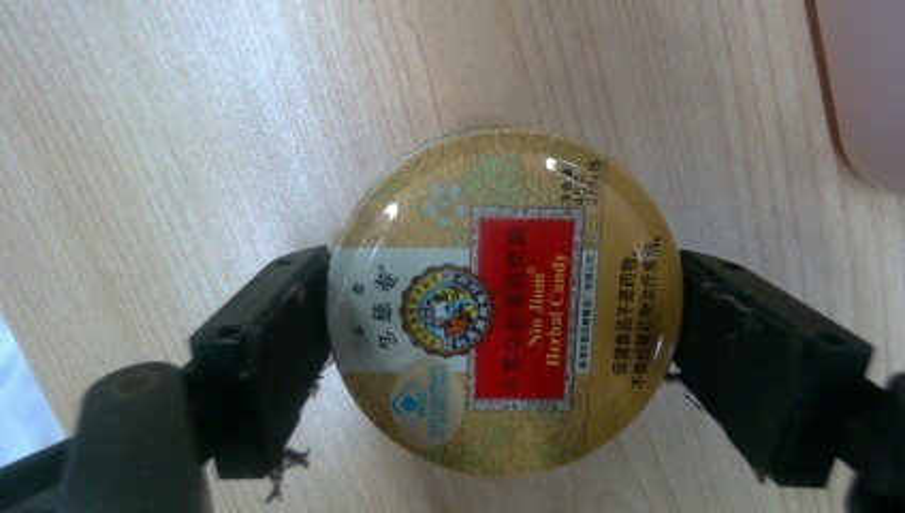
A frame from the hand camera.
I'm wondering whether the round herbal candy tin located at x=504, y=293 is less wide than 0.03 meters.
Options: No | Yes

No

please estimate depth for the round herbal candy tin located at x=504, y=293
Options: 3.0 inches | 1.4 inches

3.0 inches

